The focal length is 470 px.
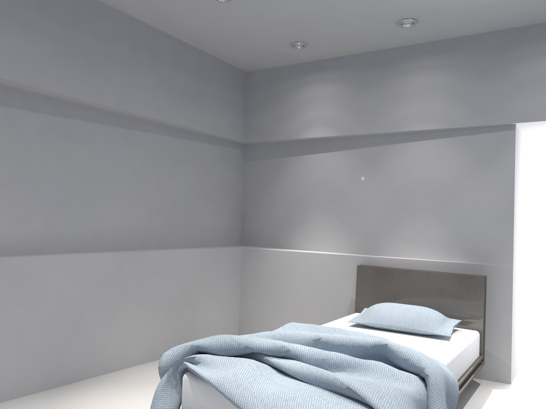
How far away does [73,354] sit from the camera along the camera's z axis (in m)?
3.32

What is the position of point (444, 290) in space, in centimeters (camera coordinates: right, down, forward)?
(134, 67, 369)

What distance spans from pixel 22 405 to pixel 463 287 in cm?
313

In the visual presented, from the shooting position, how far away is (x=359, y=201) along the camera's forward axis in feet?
14.3

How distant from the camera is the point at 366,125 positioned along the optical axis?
14.0 feet

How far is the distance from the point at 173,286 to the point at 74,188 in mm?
1171

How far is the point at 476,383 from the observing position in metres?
3.60

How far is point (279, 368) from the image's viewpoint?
2.28 meters

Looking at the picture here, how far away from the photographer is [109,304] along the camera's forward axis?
3539mm

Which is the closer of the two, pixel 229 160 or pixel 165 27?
pixel 165 27

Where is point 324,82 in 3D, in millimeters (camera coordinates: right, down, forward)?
(492, -1171, 4524)

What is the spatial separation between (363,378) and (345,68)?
304 cm

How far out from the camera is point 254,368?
7.20 feet

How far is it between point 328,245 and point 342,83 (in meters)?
1.54

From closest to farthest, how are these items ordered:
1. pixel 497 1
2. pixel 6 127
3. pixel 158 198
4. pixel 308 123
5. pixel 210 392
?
pixel 210 392 → pixel 6 127 → pixel 497 1 → pixel 158 198 → pixel 308 123

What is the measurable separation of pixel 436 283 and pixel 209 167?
2.35 m

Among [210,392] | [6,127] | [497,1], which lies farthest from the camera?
[497,1]

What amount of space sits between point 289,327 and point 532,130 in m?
2.58

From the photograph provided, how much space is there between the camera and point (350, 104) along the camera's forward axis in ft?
14.4

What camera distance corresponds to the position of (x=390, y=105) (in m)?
4.17

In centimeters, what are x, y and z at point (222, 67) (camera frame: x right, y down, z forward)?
(-50, -135, 467)

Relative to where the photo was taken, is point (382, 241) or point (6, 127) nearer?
point (6, 127)
